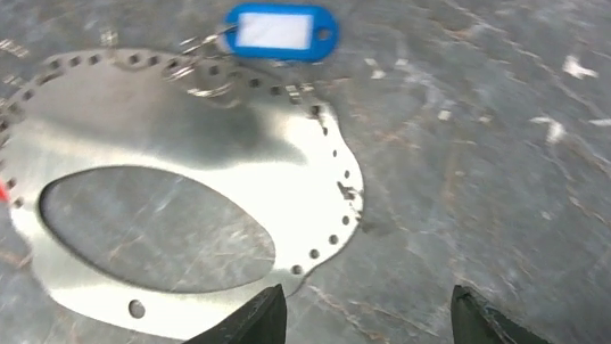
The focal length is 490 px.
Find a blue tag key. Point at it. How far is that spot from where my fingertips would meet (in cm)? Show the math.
Where the fingertips would meet: at (367, 296), depth ≈ 15.0 cm
Blue tag key: at (283, 31), depth ≈ 19.8 cm
Ahead = object depth - fingertip depth = 19.8 - 15.0 = 4.8 cm
Right of the fingertips ≈ -3.5 cm
Down from the fingertips ≈ -10.1 cm
Straight-line distance = √(ahead² + right² + down²) = √(4.8² + (-3.5)² + (-10.1)²) = 11.7 cm
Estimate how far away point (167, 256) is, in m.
0.210
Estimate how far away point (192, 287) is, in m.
0.208
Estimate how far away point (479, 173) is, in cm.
18.9
